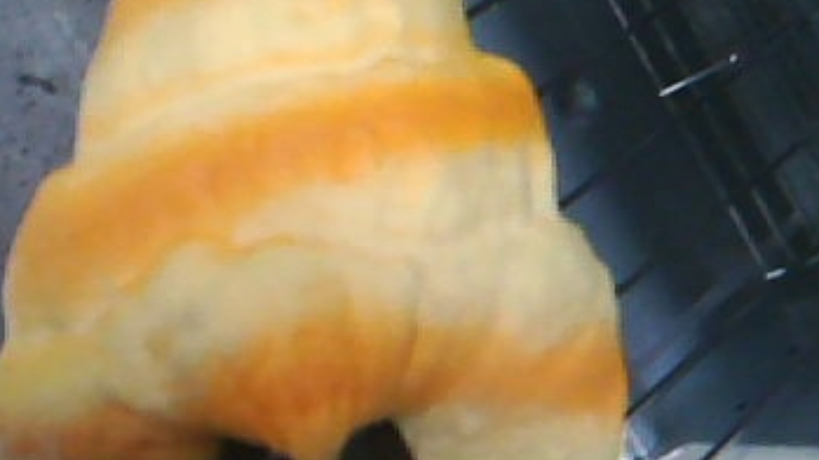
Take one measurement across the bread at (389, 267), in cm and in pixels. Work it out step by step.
Actual size ≈ 6.7 cm
Opposite edges: (66, 167), (617, 339)
Apparent size = √((617 - 66)² + (339 - 167)²) = 577 px
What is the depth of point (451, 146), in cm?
12.4
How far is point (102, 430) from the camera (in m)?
0.117
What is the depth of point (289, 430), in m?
0.108
